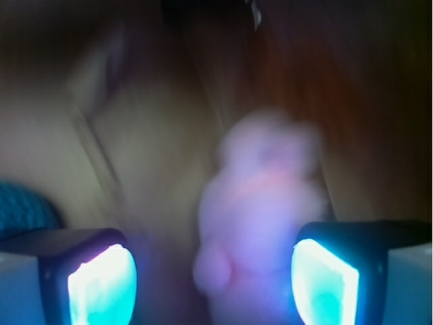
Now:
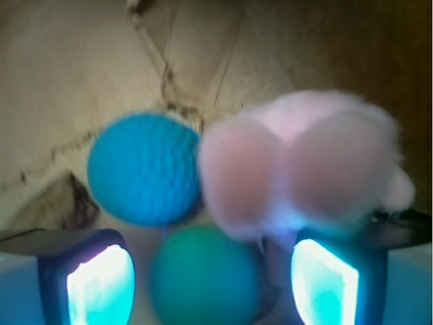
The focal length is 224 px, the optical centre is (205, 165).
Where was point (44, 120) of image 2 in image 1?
out of view
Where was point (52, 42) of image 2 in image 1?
out of view
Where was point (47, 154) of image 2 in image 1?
out of view
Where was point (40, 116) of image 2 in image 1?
out of view
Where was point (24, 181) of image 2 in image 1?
out of view
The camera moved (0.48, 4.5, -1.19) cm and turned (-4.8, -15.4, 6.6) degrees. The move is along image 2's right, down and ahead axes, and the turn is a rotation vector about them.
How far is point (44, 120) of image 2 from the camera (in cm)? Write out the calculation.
Match in image 1: out of view, so can't triangulate
Depth ≈ 9.8 cm
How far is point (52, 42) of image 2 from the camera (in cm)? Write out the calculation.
Match in image 1: out of view, so can't triangulate
Depth ≈ 10.1 cm
